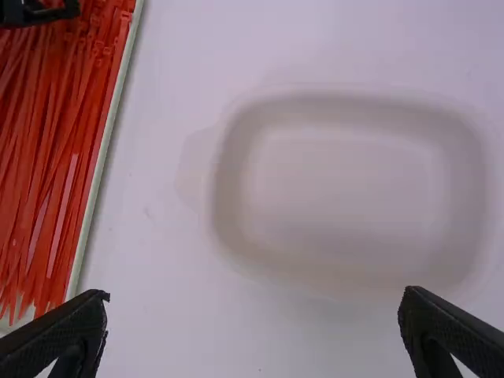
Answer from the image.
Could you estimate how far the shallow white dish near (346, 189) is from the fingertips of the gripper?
About 17.1 cm from the shallow white dish near (346, 189).
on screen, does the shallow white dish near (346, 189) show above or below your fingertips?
In the picture, the shallow white dish near (346, 189) is above the fingertips.
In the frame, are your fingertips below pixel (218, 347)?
No.
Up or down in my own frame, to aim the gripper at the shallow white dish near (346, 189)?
In the gripper's frame, the vertical direction toward the shallow white dish near (346, 189) is down.
